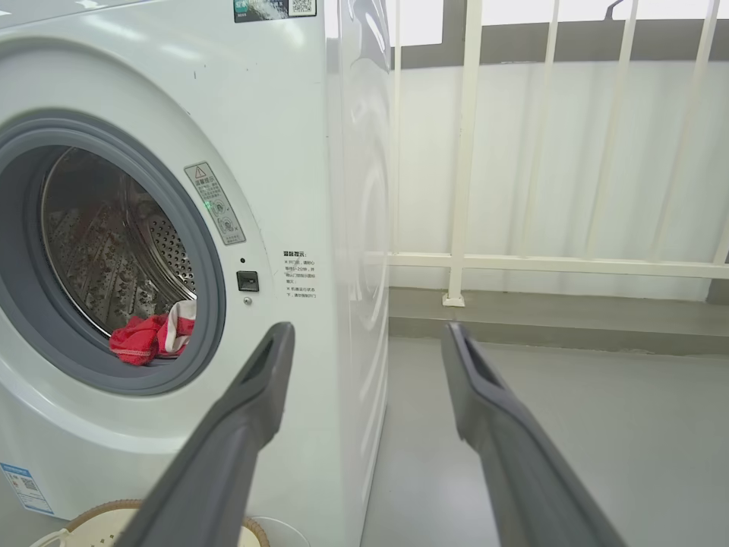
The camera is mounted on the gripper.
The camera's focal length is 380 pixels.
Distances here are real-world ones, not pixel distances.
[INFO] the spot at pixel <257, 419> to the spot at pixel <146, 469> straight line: 52.7 centimetres
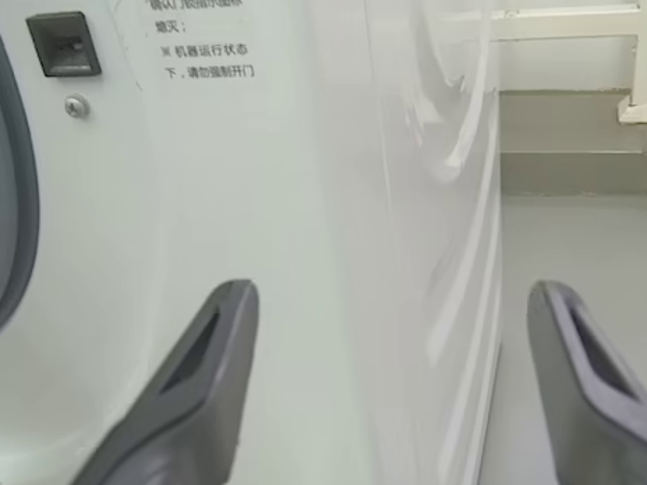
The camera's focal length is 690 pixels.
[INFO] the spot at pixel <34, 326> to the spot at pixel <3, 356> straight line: 3.5 centimetres
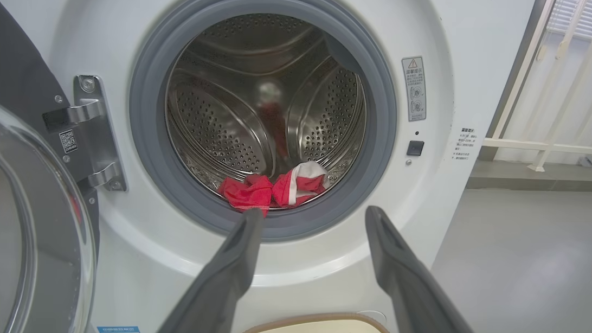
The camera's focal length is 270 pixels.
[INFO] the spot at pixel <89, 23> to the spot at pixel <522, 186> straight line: 181.2 centimetres
